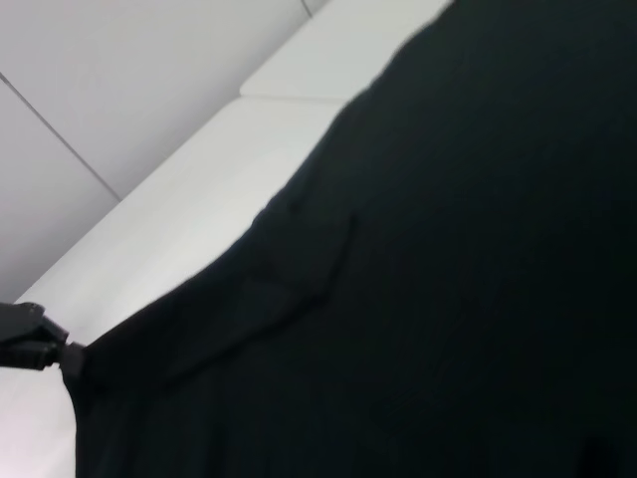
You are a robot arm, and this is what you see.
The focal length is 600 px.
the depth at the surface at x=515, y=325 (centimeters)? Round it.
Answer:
Approx. 34 centimeters
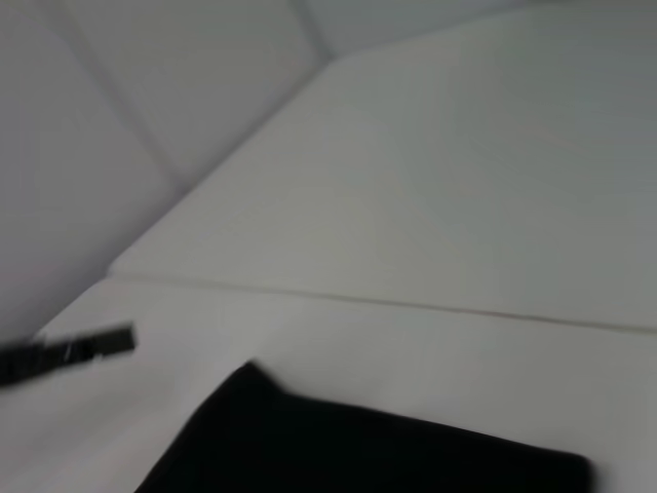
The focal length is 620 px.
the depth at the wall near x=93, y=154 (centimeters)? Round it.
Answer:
Approx. 83 centimeters
